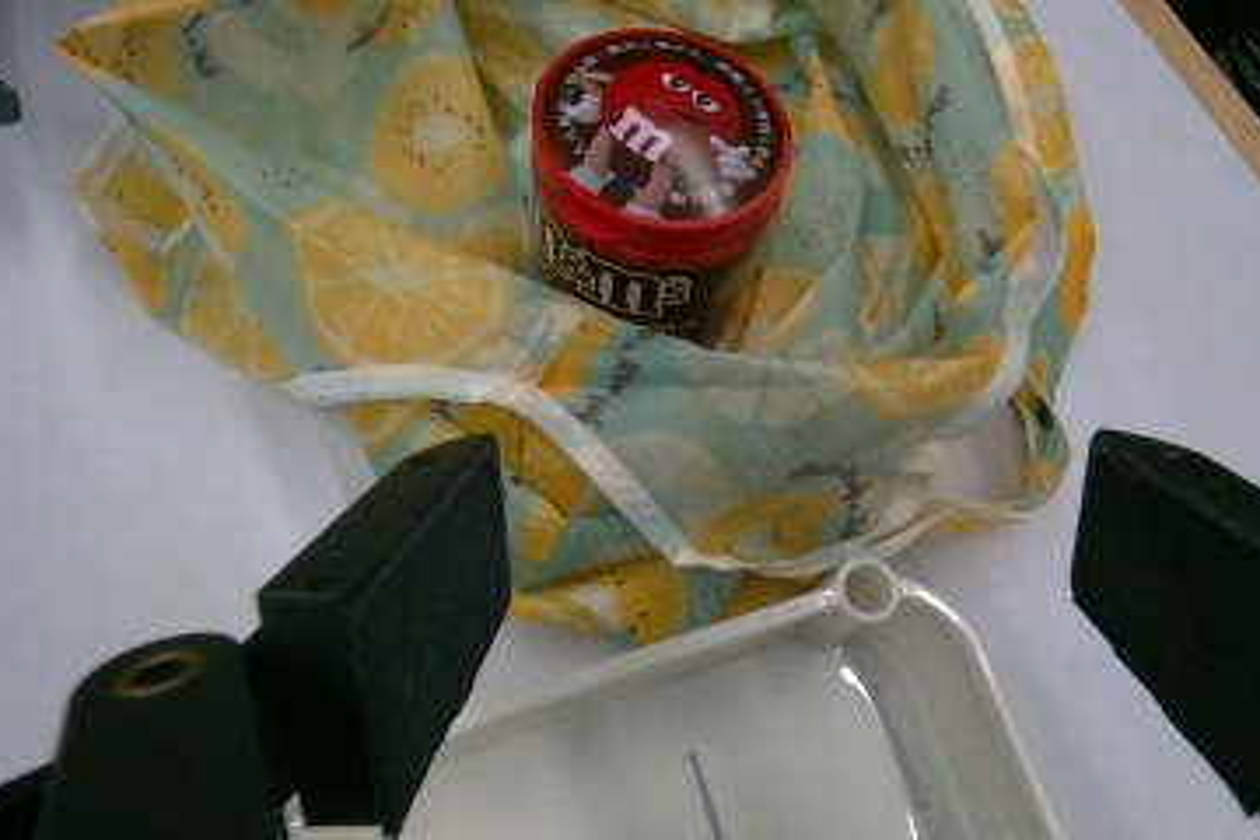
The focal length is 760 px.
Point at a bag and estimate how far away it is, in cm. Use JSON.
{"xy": [306, 183], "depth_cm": 17.7}
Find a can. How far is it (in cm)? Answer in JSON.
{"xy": [659, 113], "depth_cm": 18.3}
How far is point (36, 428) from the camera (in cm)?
19.8
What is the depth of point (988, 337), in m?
0.186
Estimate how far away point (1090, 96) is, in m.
0.346
